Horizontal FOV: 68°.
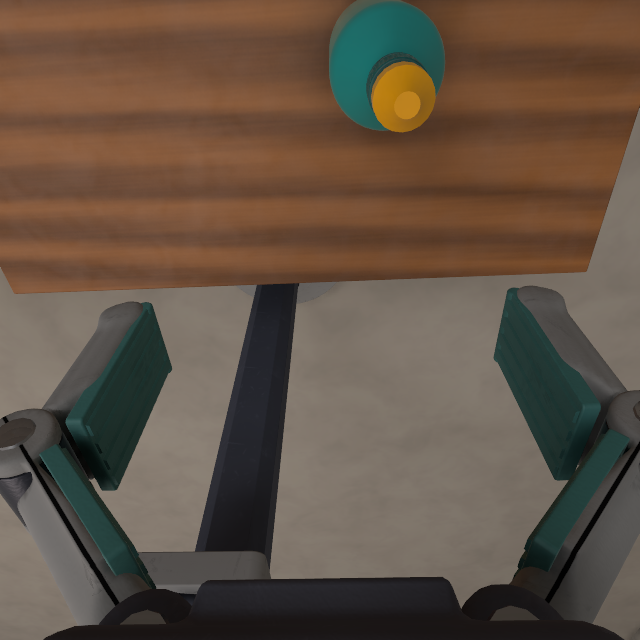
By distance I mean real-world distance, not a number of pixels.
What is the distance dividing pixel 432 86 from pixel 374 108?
28 millimetres

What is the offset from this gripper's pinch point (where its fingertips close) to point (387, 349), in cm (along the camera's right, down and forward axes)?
(21.5, 9.2, 138.5)

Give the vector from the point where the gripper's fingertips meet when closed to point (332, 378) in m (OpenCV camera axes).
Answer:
(0.040, 0.196, 1.464)

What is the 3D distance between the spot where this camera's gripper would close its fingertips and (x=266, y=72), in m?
0.329

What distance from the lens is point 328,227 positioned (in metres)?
0.470

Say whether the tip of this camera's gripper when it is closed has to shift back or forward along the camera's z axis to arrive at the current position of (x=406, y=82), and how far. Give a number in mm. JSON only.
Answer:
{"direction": "forward", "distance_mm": 80}

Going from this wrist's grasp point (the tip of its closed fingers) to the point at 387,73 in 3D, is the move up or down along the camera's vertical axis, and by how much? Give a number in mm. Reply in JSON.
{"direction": "up", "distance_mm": 117}

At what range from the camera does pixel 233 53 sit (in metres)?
0.381

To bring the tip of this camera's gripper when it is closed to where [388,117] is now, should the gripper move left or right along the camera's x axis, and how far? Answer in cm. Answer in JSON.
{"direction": "right", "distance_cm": 3.0}

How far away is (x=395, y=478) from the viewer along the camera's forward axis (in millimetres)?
1923

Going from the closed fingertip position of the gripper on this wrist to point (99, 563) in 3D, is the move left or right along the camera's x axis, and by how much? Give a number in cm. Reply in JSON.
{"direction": "left", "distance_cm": 3.6}

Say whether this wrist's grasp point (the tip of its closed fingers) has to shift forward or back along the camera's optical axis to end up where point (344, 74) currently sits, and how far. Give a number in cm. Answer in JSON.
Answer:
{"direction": "forward", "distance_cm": 14.5}

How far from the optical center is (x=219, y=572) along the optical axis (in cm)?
39.9

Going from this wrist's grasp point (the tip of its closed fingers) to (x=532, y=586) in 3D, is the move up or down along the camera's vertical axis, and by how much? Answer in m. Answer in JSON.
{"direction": "down", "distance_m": 0.038}

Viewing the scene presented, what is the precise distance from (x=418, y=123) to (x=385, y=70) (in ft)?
0.095

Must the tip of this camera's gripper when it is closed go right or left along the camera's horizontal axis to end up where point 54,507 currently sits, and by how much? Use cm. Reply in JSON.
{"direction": "left", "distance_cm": 4.7}

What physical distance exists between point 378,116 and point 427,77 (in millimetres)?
28

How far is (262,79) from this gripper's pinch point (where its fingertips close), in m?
0.329

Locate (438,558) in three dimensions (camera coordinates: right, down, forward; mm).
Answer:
(575, 1157, 2294)

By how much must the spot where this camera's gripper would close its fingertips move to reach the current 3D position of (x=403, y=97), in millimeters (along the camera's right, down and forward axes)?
(35, -104, 79)
